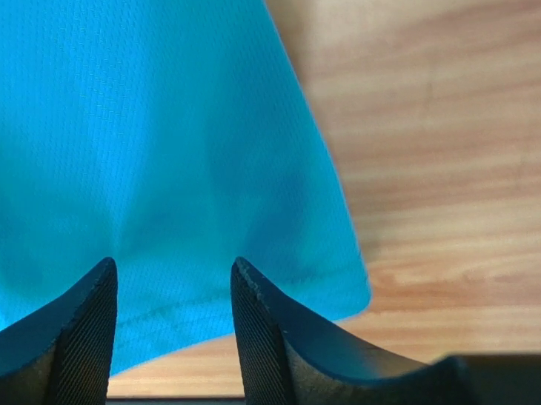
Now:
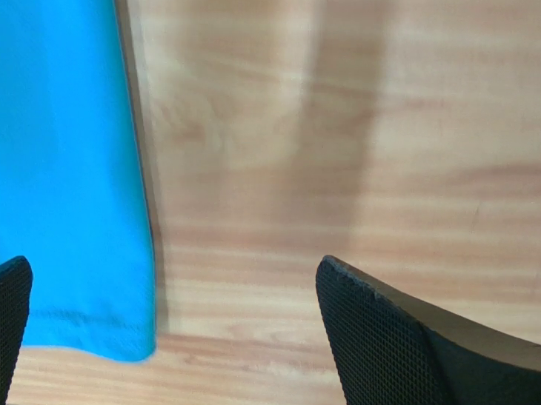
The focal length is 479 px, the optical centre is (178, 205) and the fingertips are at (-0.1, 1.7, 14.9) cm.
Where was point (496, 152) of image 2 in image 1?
out of view
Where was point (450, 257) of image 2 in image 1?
[403, 155]
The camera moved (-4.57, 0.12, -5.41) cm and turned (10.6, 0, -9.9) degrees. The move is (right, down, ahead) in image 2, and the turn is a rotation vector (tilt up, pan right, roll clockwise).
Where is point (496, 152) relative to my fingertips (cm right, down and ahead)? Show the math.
In image 1: out of view, so can't triangulate
Estimated depth ≈ 16.9 cm
Right of the camera ≈ 11.4 cm
Down from the camera ≈ -1.9 cm
From the fingertips = (right, down, depth) - fingertips = (11.4, -1.9, 16.9) - (-0.1, 1.7, 14.9) = (11.5, -3.6, 2.0) cm
Between the fingers? no
